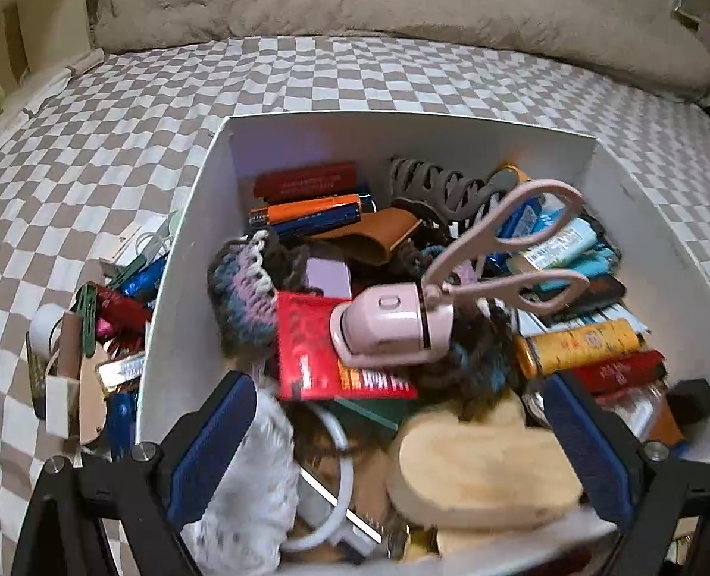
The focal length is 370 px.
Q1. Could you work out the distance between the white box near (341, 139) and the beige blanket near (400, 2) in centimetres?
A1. Approx. 70.4 cm.

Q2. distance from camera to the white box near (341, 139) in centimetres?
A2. Approx. 24.4 cm.

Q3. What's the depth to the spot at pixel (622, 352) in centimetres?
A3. Approx. 15.8 cm.

